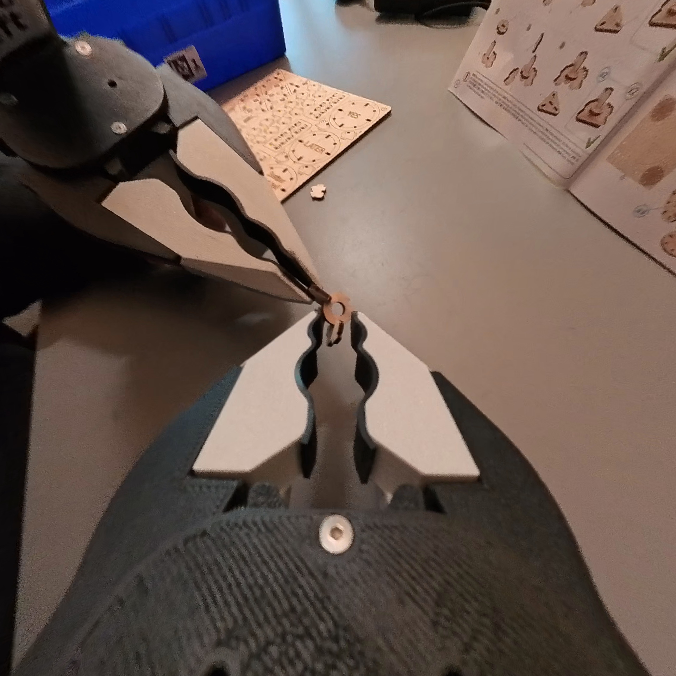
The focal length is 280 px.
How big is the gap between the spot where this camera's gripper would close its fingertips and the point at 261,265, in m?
0.04

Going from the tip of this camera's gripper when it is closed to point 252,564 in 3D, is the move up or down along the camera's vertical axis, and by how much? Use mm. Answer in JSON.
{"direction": "down", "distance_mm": 51}

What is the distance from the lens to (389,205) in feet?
0.81

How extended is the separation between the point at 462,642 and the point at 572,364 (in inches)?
7.22

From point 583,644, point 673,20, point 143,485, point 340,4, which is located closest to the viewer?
point 583,644

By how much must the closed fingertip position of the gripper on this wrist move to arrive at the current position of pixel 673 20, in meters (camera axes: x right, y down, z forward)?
(0.191, -0.167, 0.009)

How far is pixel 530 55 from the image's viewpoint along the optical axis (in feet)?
0.76

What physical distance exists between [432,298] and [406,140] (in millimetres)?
182

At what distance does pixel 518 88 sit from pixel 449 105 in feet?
0.22

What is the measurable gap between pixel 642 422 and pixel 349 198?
253 millimetres

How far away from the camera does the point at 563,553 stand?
0.05m

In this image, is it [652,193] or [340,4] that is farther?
[340,4]

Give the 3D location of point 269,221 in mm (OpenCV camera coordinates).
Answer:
(-34, -58, 141)

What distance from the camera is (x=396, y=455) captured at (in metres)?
0.07

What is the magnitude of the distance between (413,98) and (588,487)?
374 millimetres

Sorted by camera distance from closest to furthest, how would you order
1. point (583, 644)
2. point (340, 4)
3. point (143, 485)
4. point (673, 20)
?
1. point (583, 644)
2. point (143, 485)
3. point (673, 20)
4. point (340, 4)

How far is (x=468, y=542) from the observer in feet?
0.16

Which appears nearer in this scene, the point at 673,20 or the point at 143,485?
the point at 143,485

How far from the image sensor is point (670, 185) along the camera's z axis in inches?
6.94

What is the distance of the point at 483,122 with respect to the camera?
27.3 centimetres

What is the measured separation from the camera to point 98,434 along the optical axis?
194mm

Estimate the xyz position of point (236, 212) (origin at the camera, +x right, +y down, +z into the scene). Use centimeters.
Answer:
(-5.2, -6.4, 14.6)

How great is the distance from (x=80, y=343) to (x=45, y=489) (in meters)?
0.11

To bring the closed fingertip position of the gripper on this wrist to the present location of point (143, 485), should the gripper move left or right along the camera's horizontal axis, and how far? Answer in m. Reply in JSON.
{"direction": "left", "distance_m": 0.042}

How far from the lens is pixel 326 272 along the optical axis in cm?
22.6

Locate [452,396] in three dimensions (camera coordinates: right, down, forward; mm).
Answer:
(34, 17, 84)

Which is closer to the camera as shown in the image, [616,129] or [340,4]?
[616,129]
